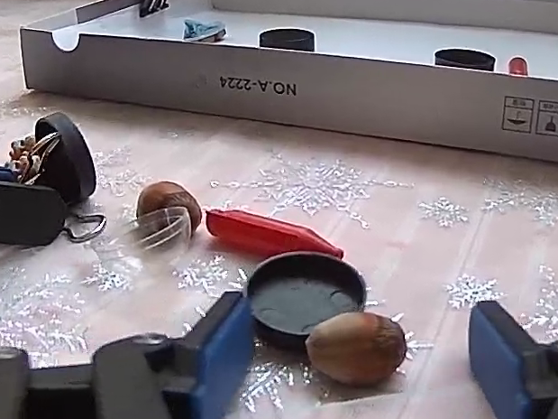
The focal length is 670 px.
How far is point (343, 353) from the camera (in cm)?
15.3
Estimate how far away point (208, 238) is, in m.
0.212
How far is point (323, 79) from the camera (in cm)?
28.8
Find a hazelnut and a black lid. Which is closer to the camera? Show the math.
Hazelnut: pixel (357, 348), depth ≈ 15.3 cm
Black lid: pixel (307, 298), depth ≈ 18.0 cm
Depths: 15.3 < 18.0
Answer: hazelnut
